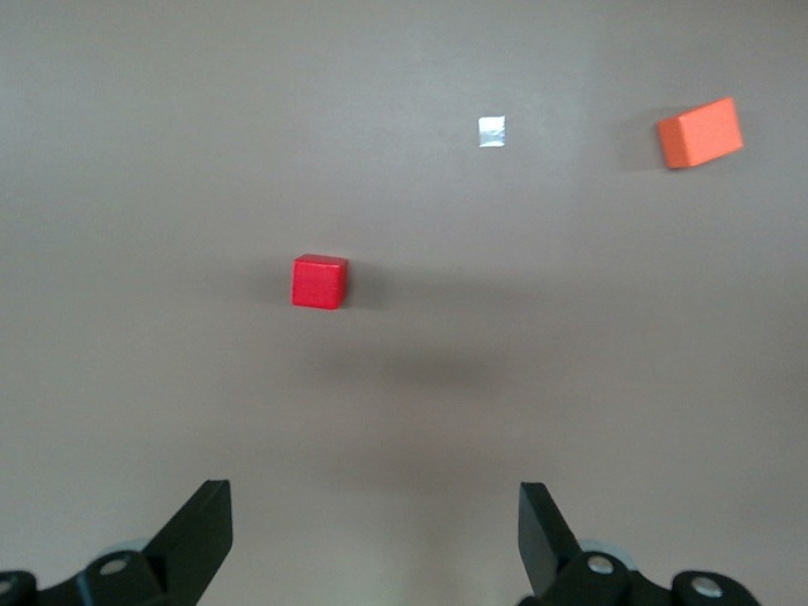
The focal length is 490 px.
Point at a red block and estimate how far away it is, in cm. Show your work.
Position in the image: (318, 277)
Opposite edges: (292, 280), (346, 284)
Size in the image = √((346 - 292)² + (284 - 280)²) = 54 px
Actual size ≈ 5.6 cm
Depth = focal length · actual size / size in the image = 490 · 5.6 / 54 = 50.8 cm
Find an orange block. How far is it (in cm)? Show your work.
Position in the image: (700, 135)
Opposite edges: (692, 109), (709, 159)
Size in the image = √((709 - 692)² + (159 - 109)²) = 53 px
Actual size ≈ 4.9 cm
Depth = focal length · actual size / size in the image = 490 · 4.9 / 53 = 45.3 cm
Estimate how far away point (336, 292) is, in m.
0.504
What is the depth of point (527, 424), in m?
0.584
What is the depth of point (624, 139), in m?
0.500
